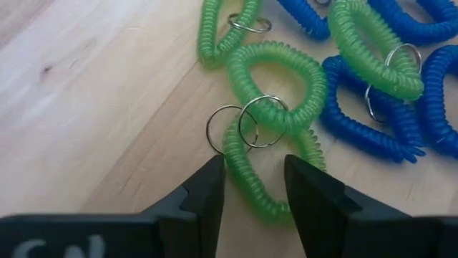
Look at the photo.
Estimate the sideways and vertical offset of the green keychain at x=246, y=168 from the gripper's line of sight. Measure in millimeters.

Left 2 mm and up 1 mm.

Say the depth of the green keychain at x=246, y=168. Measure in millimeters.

About 108 mm.

